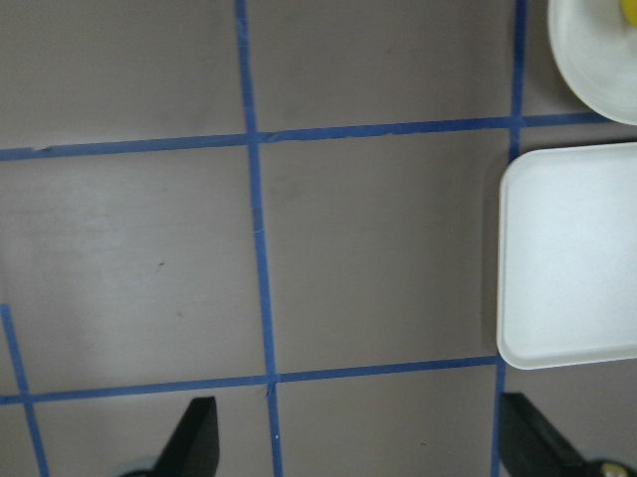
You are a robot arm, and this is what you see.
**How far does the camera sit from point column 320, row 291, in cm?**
45.1

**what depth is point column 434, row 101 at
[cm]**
41.1

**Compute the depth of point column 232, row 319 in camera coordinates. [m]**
0.454

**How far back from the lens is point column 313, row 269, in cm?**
44.5

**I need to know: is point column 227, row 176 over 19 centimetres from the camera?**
Yes.

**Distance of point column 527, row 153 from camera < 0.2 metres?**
No.

